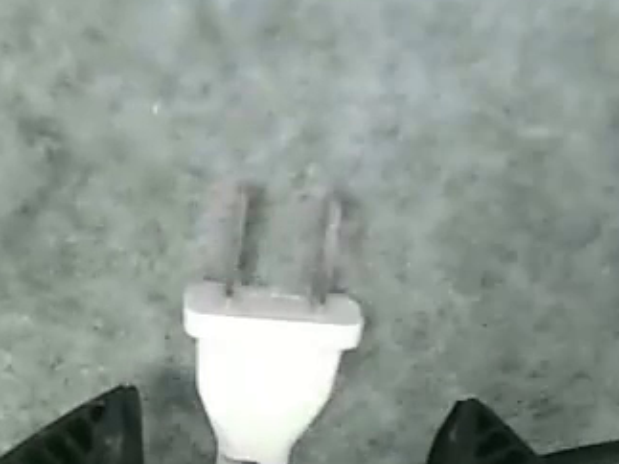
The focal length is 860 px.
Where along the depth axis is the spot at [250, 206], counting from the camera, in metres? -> 0.122 metres
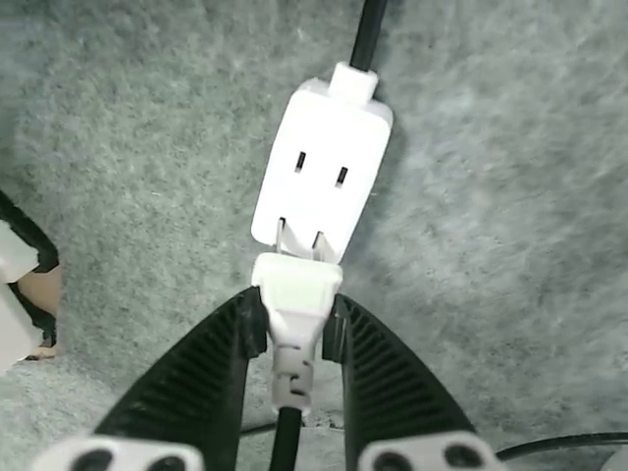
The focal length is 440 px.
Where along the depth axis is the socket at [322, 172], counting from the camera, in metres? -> 0.124 metres
